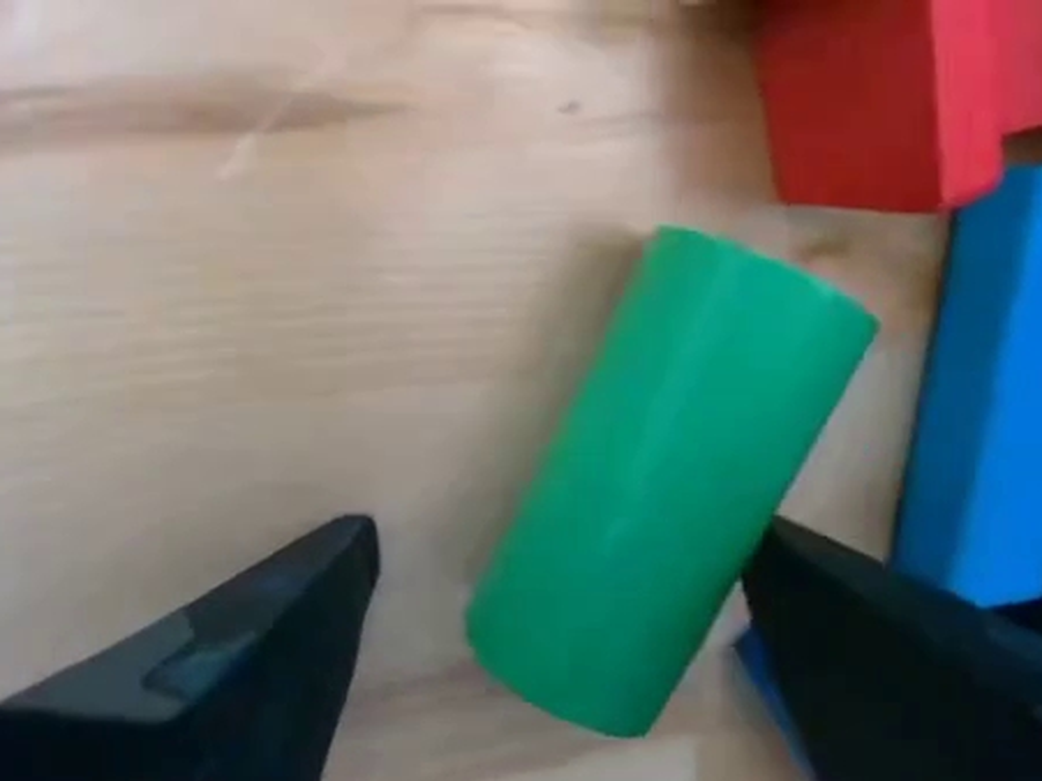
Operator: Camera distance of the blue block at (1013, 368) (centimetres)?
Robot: 10.6
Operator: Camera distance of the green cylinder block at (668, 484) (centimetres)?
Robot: 8.3
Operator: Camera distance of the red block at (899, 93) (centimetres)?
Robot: 8.1
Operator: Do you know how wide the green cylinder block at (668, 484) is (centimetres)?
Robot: 2.7
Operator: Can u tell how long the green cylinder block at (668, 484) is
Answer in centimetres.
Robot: 5.7
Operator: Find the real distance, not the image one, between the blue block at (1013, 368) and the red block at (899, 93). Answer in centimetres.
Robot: 4.8
